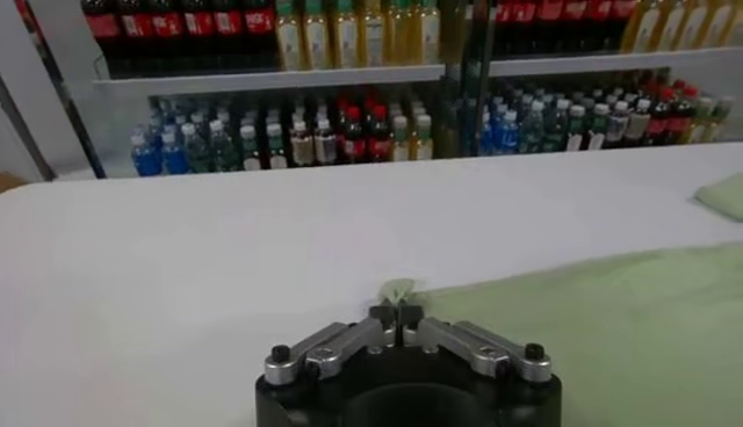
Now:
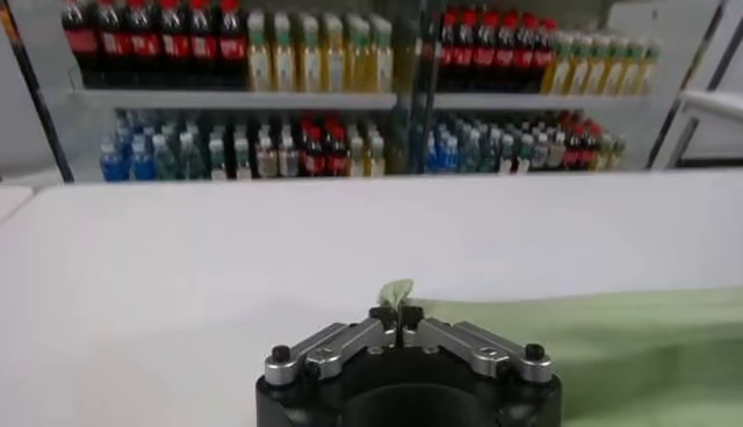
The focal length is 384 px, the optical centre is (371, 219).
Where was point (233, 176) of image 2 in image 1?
[267, 165]
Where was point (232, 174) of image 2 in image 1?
[266, 163]
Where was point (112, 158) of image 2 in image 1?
[143, 151]
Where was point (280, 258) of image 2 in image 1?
[283, 282]
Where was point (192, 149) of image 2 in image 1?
[223, 137]
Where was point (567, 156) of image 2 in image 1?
[651, 126]
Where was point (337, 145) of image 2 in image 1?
[378, 126]
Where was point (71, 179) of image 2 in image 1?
[103, 176]
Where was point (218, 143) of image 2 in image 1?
[250, 129]
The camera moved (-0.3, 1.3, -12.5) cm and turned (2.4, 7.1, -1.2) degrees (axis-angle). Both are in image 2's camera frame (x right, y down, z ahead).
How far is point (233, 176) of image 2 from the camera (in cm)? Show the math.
In image 1: (267, 165)
Lens distortion: small
Without the rotation = (267, 165) rotated by (-2.4, -7.1, 1.2) degrees = (216, 177)
Disparity in x = 216 - 233 = -17 px
Pixels from centre = 216 - 371 = -155 px
Depth = (focal length * move right - pixels from centre * move ahead) / disparity = (384 * (-0.3) - (-155) * (-12.5)) / (-17) = (-115.2 - 1937.5) / (-17) = -2052.7 / (-17) = 120.7 cm
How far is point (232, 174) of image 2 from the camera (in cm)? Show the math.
In image 1: (266, 163)
Lens distortion: small
Without the rotation = (266, 163) rotated by (-2.4, -7.1, 1.2) degrees = (215, 175)
Disparity in x = 215 - 232 = -17 px
Pixels from centre = 215 - 371 = -156 px
Depth = (focal length * move right - pixels from centre * move ahead) / disparity = (384 * (-0.3) - (-156) * (-12.5)) / (-17) = (-115.2 - 1950) / (-17) = -2065.2 / (-17) = 121.5 cm
